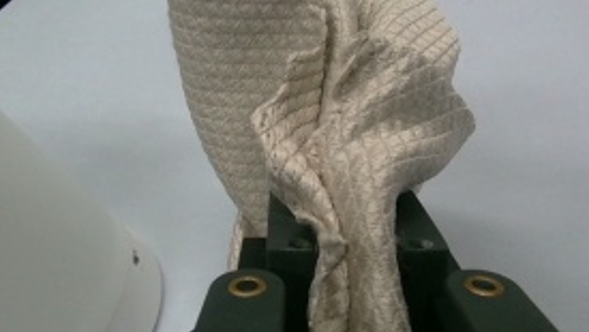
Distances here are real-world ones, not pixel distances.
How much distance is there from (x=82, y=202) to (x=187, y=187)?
6.0cm

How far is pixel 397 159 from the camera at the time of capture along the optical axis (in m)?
0.09

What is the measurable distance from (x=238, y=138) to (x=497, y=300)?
6.5 cm

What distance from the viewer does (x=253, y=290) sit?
0.238 feet

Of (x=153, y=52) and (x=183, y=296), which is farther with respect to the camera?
(x=153, y=52)

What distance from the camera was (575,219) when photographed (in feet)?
0.48

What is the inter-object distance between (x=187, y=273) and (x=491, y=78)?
0.498 ft

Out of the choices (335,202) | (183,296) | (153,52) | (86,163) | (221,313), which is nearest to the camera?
(221,313)

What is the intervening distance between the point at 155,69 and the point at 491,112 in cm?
21.0

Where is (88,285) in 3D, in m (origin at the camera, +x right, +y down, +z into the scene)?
(-0.073, 0.043, 0.163)

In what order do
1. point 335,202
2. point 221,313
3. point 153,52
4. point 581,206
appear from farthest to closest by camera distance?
point 153,52 > point 581,206 > point 335,202 > point 221,313

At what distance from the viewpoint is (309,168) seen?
0.293 ft

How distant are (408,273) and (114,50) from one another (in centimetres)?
32.4

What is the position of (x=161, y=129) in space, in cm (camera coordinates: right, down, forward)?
(-7.4, -2.0, 26.1)

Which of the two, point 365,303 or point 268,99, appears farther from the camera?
point 268,99

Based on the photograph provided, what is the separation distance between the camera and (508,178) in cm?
16.5

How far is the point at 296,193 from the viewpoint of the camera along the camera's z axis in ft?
0.29

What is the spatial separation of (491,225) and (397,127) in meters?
0.09

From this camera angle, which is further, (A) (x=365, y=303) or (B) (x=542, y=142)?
(B) (x=542, y=142)

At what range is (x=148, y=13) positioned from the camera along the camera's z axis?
36.4cm

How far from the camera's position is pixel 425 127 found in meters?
0.09

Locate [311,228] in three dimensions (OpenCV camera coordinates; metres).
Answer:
(0.003, 0.011, 0.084)

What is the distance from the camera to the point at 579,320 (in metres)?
0.13
